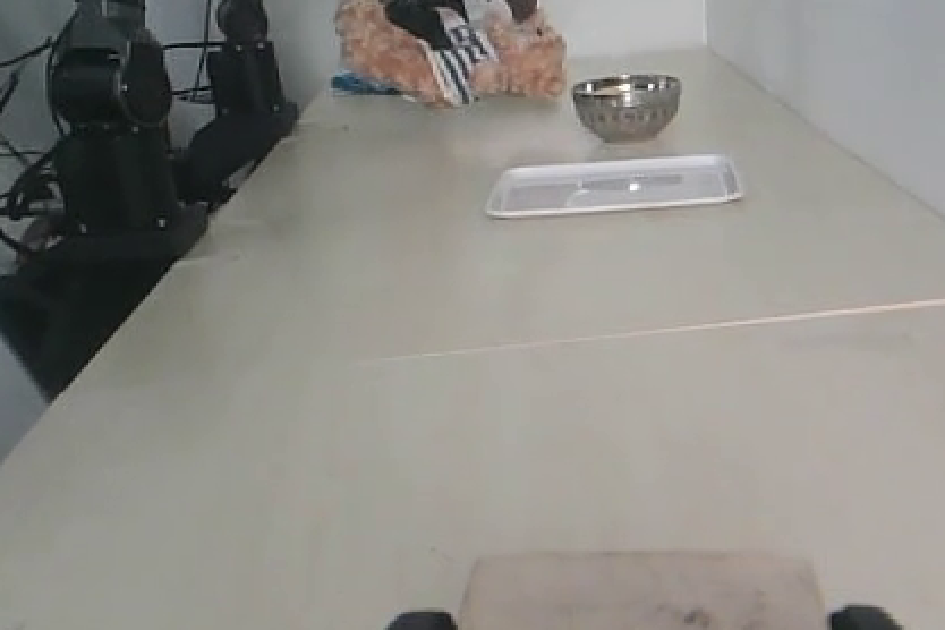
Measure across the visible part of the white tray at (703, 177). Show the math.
True span ≈ 25.8 cm
Opposite edges: (493, 194), (738, 177)
Span in pixels = √((738 − 493)² + (194 − 177)²) = 246 px
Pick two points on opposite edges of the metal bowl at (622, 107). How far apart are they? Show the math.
True span ≈ 12.3 cm
Opposite edges: (576, 108), (676, 108)
Span in pixels = 676 − 576 = 100 px
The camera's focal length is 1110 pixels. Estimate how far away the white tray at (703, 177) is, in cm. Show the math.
Distance from the camera = focal length × true span ÷ span in pixels = 1110 × 25.8 ÷ 246 = 116.4 cm
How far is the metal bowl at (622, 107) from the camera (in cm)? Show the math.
Distance from the camera = focal length × true span ÷ span in pixels = 1110 × 12.3 ÷ 100 = 136.5 cm
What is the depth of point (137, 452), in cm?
69.0
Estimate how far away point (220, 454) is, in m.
0.678
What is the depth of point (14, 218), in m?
1.150
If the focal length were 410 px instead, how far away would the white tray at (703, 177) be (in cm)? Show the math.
Distance from the camera = focal length × true span ÷ span in pixels = 410 × 25.8 ÷ 246 = 43.0 cm
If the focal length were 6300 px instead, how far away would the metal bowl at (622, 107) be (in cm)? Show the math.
Distance from the camera = focal length × true span ÷ span in pixels = 6300 × 12.3 ÷ 100 = 774.9 cm
